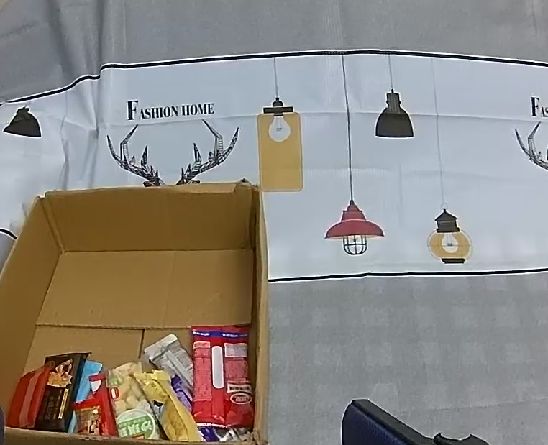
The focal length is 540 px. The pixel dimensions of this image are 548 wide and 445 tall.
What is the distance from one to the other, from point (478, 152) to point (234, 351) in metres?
0.46

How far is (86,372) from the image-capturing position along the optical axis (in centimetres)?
53.9

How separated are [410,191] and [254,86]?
26.3 cm

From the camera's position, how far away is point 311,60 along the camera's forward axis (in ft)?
2.46

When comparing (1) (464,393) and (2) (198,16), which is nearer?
(1) (464,393)

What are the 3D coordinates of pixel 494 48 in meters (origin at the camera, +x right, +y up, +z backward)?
(0.345, 0.267, -0.749)

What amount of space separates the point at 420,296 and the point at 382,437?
22.97 inches

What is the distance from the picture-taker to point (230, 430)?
1.594 feet

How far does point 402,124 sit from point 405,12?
171 millimetres

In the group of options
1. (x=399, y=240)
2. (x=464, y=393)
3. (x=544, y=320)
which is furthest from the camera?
(x=399, y=240)

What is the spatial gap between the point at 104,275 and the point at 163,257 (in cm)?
8.0

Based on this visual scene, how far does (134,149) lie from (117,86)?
0.10 meters

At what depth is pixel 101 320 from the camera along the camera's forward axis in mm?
610

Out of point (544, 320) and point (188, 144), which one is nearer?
point (544, 320)

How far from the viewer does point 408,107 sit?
0.75 m

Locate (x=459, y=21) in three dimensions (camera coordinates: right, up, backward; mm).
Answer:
(288, 304, -744)

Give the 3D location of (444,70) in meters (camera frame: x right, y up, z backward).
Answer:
(0.258, 0.225, -0.751)

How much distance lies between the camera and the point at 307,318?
655 mm

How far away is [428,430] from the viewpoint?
52.6 cm

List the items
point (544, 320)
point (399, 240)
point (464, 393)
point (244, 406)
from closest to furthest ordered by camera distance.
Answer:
point (244, 406), point (464, 393), point (544, 320), point (399, 240)

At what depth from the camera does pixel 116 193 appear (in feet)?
2.10

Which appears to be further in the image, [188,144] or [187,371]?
[188,144]

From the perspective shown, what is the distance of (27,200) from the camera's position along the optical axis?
638mm
